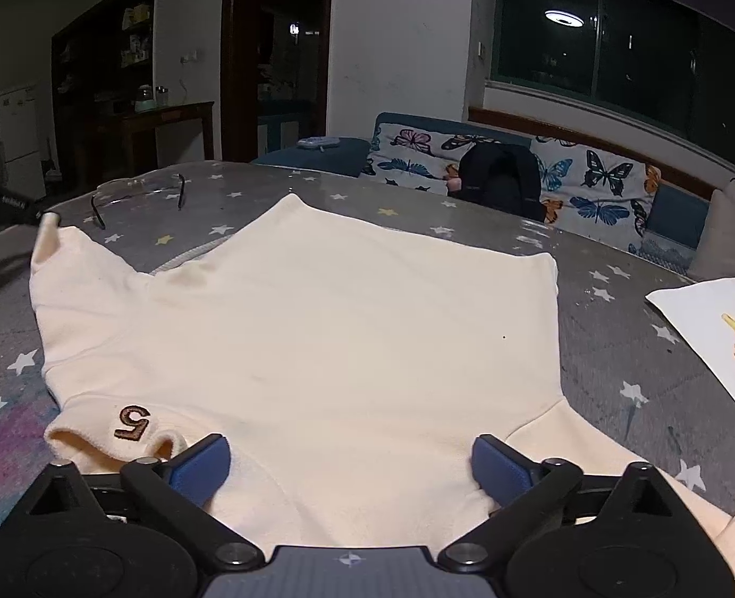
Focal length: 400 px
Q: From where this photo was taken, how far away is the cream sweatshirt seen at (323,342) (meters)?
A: approx. 0.2 meters
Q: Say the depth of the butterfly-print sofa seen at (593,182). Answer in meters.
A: approx. 1.4 meters
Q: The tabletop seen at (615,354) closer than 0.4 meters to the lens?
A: yes
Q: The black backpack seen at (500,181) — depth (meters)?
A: approx. 1.3 meters
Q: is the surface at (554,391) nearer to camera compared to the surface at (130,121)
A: yes
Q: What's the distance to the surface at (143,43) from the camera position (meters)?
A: approx. 2.4 meters
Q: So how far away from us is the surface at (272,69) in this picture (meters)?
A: approx. 3.4 meters
